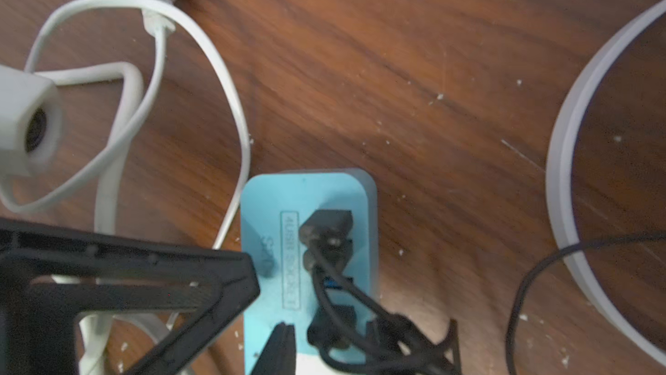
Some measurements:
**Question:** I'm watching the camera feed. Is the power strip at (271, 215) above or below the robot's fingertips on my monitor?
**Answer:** above

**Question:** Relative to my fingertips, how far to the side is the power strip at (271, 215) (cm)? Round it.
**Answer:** 2 left

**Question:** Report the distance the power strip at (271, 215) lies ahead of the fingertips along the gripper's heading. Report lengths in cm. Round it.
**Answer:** 3

